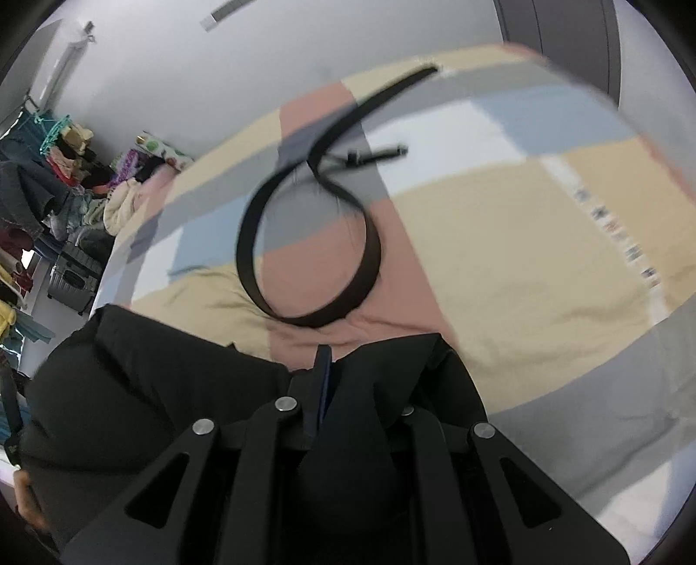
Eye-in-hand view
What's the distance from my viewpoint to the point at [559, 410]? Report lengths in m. 0.128 m.
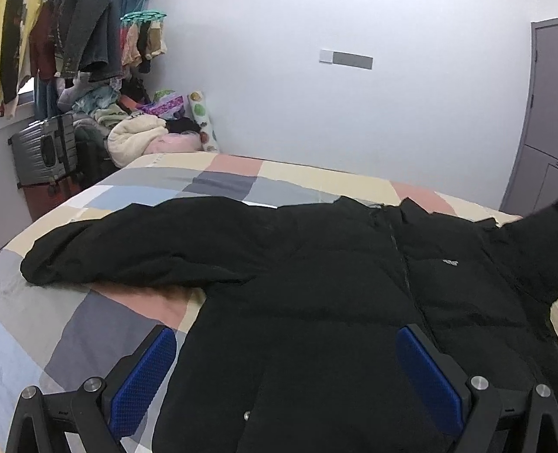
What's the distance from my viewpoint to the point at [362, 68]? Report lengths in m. 1.432 m.
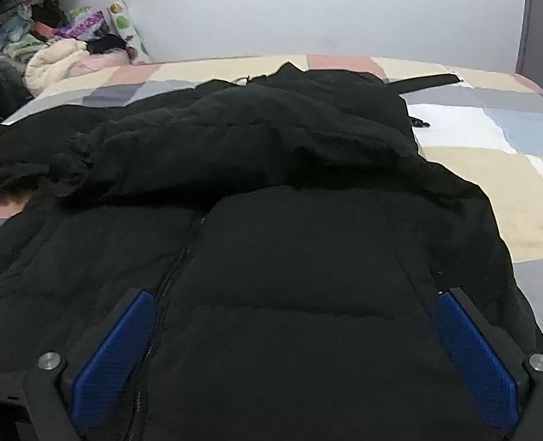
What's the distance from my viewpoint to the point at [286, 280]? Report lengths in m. 0.225 m.
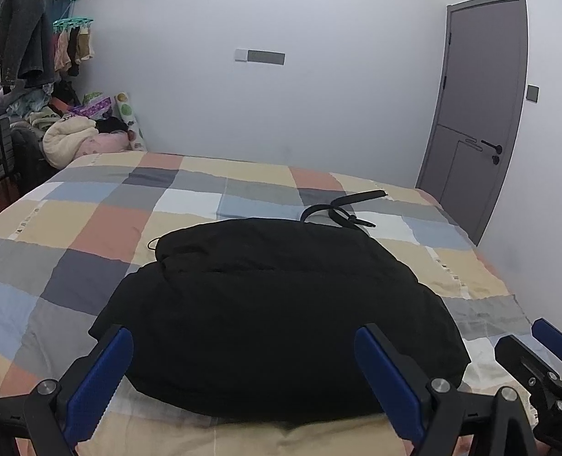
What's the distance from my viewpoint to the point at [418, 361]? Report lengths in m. 0.302 m.
